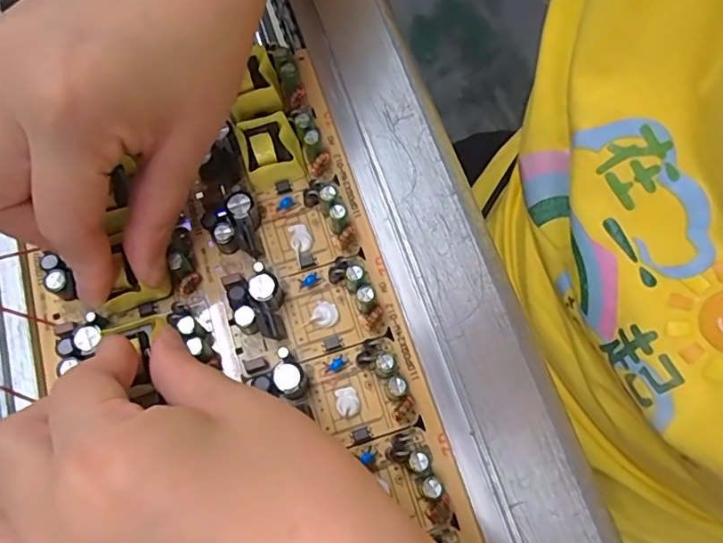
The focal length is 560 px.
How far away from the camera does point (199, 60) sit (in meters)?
0.18

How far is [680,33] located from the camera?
9.18 inches

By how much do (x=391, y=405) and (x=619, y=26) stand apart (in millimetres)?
188

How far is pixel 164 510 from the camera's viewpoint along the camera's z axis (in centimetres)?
12.9

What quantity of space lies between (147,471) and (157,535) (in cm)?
1.4

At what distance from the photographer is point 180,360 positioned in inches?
7.69

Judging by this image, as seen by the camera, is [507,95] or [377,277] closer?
[377,277]

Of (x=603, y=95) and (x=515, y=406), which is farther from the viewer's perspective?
(x=603, y=95)

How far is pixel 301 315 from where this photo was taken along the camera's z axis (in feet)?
0.78

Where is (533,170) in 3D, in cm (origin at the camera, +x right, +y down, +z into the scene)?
(9.3, -5.5, 30.5)

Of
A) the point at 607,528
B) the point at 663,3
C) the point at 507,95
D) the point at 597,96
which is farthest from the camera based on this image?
the point at 507,95

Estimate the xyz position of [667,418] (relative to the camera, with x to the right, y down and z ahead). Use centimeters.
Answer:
(13.3, 6.4, 24.8)

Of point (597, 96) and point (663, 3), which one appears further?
point (597, 96)

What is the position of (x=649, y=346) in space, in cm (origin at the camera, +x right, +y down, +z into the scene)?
(12.7, 3.3, 25.1)

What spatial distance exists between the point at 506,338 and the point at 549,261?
10.8 cm

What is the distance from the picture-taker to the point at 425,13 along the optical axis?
4.221 ft

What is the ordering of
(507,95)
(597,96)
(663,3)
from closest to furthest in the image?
(663,3), (597,96), (507,95)

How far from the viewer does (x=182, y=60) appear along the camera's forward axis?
0.17 meters

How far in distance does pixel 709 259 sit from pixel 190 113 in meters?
0.22

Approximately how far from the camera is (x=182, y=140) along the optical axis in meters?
0.19

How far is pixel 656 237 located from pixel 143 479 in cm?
22.8

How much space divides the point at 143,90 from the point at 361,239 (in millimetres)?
112

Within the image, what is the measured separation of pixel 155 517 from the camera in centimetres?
12.8
